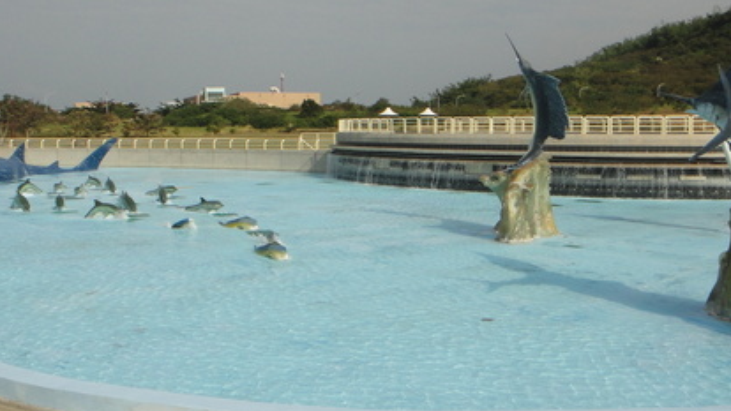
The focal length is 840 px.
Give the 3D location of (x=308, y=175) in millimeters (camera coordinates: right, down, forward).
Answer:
(-2352, -1232, 34071)

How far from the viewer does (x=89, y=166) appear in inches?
1335

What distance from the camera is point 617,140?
24.5m

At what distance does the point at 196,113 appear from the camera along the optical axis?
77.0 meters

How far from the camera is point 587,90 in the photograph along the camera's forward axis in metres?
68.6

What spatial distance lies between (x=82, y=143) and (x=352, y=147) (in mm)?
16903

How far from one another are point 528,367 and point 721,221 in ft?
41.3

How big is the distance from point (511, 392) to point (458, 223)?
1137cm

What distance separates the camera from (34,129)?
58.6 metres

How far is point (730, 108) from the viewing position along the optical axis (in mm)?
8482

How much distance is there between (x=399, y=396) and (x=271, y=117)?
6363 centimetres

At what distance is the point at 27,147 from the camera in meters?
42.1

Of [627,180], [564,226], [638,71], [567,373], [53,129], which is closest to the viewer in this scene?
[567,373]

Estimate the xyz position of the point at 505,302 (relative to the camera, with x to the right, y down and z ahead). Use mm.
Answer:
(1848, 1278, 11160)

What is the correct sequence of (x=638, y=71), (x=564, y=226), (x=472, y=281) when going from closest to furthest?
(x=472, y=281) < (x=564, y=226) < (x=638, y=71)

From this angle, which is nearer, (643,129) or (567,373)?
(567,373)

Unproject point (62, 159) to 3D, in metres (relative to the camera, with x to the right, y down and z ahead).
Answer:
(-14.87, -2.25, 40.46)

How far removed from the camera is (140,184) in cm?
3060

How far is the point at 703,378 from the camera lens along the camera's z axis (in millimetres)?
8025

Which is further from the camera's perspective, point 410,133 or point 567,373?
point 410,133

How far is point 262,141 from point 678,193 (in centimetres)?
2160

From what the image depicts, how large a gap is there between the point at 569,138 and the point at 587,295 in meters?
14.1

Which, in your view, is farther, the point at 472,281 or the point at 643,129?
the point at 643,129
